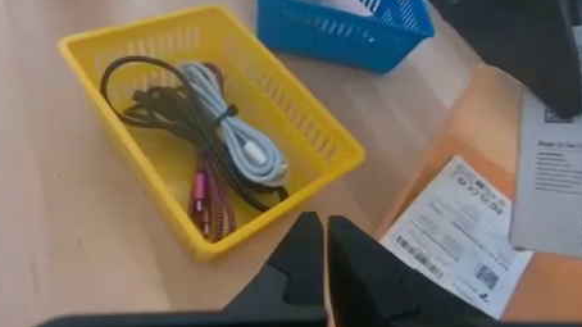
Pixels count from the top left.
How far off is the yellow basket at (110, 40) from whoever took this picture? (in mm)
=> 247 mm.
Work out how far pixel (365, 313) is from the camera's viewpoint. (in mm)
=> 68 mm.
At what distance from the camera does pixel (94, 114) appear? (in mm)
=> 272 mm.
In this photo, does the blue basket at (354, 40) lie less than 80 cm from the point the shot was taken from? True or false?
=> True.
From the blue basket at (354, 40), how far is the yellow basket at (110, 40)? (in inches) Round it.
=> 8 in.
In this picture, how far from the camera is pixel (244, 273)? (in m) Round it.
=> 0.24 m.
